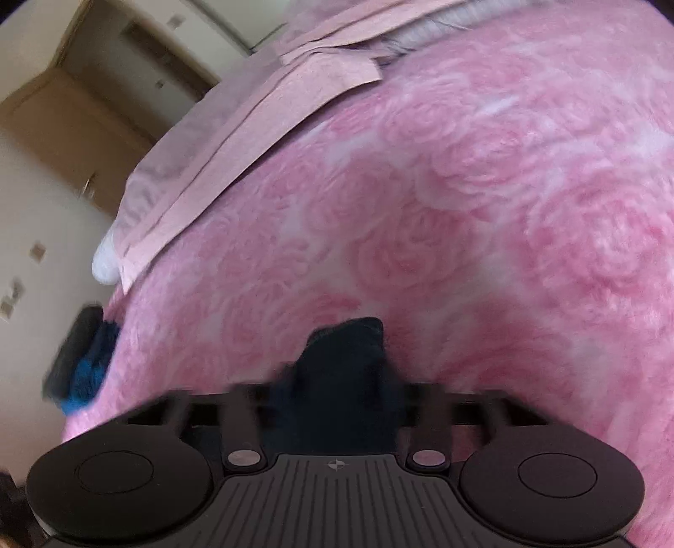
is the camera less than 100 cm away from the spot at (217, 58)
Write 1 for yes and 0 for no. 0
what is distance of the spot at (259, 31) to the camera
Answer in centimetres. 137.3
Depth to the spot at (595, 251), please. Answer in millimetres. 124
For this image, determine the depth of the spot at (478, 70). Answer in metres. 0.286
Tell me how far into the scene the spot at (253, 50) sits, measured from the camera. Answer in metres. 1.467
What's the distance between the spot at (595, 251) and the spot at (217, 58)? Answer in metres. 2.116
